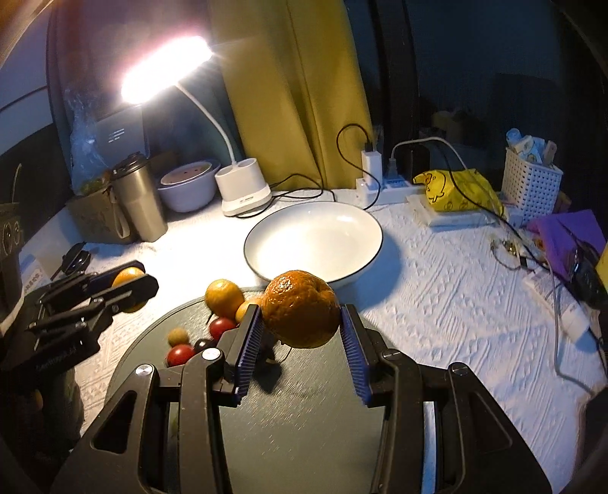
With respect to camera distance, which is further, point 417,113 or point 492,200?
point 417,113

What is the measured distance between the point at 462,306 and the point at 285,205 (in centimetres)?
34.4

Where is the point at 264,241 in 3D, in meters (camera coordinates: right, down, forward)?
(-0.052, -0.011, 0.328)

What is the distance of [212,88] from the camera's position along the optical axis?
36.5cm

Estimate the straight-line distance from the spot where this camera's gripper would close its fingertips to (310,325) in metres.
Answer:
0.02

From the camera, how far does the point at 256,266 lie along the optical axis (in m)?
0.28

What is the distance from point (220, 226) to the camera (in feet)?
1.34

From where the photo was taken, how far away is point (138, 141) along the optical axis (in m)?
0.42

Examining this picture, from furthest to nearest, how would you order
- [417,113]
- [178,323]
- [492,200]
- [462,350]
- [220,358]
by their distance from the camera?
[417,113] → [492,200] → [178,323] → [462,350] → [220,358]

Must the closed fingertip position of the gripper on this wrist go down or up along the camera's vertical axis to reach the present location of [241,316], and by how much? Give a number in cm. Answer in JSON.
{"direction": "down", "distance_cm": 2.6}

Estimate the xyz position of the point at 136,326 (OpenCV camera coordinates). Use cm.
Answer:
(-21.4, 10.1, 23.9)

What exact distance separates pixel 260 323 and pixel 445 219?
1.012 ft

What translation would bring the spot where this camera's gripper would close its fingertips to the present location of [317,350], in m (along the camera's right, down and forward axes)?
(0.014, 0.056, 0.068)

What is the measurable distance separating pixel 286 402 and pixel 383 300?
0.14 metres

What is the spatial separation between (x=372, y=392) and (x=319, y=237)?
0.891ft

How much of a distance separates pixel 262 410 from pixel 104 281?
16.6 centimetres

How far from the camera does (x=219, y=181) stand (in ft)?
1.42

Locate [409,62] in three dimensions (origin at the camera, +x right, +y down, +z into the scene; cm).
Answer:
(20.8, -35.6, 30.6)

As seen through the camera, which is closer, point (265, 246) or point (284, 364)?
point (284, 364)

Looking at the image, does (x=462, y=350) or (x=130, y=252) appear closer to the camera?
(x=462, y=350)

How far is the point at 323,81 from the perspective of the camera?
319 millimetres

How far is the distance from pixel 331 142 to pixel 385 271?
0.27 meters

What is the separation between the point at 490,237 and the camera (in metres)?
0.27

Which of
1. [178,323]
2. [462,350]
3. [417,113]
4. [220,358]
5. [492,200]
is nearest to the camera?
[220,358]

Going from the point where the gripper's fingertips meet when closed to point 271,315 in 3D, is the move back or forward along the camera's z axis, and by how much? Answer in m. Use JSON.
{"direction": "back", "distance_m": 0.020}

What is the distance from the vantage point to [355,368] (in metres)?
0.08

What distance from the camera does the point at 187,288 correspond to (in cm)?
28.6
